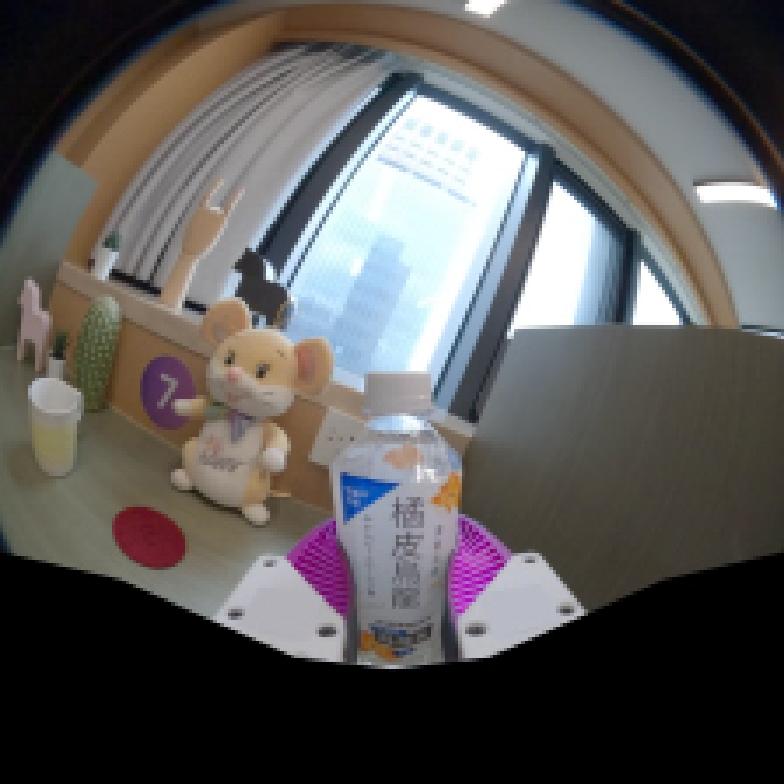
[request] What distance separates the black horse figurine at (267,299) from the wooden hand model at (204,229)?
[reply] 22.6 centimeters
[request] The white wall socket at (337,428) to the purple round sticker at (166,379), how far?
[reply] 29.2 centimeters
